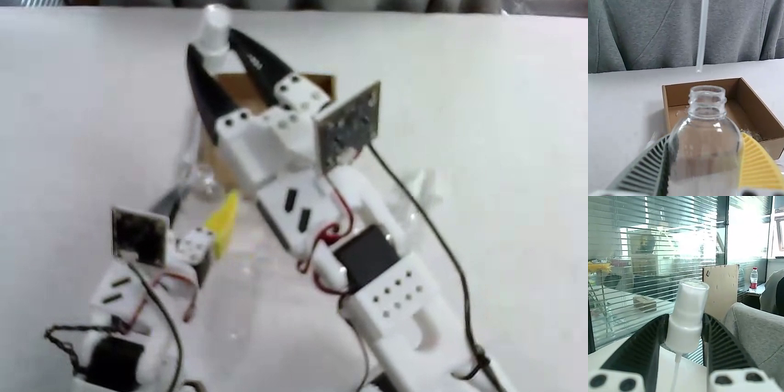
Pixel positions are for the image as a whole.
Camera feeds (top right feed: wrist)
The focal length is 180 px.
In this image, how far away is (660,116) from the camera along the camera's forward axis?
0.360 metres

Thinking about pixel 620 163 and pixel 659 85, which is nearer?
pixel 620 163

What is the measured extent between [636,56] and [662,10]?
5.41 inches

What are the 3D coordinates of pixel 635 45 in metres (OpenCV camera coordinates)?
(-0.129, -0.134, 0.480)

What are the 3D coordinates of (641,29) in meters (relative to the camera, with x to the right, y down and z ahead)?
(-0.109, -0.167, 0.459)

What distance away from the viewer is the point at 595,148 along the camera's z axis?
311 millimetres

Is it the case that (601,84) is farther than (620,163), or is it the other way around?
(601,84)

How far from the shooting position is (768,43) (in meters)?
0.532

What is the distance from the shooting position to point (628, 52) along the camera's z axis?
492 mm

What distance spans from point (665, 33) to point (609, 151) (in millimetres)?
309

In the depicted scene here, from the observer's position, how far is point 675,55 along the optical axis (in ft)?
1.682

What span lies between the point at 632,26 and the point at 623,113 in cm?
21.7

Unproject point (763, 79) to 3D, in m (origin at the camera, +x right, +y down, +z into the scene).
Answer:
(0.196, -0.047, 0.454)

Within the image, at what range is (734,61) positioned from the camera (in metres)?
0.533

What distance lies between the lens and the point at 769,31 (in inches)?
20.19

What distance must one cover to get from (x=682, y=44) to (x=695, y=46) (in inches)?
1.43

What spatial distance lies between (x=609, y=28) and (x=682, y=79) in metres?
0.208

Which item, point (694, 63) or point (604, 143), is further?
point (694, 63)

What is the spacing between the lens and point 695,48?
51.5 centimetres

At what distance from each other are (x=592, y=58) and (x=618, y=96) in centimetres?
14.4

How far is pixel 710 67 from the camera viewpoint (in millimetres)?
517
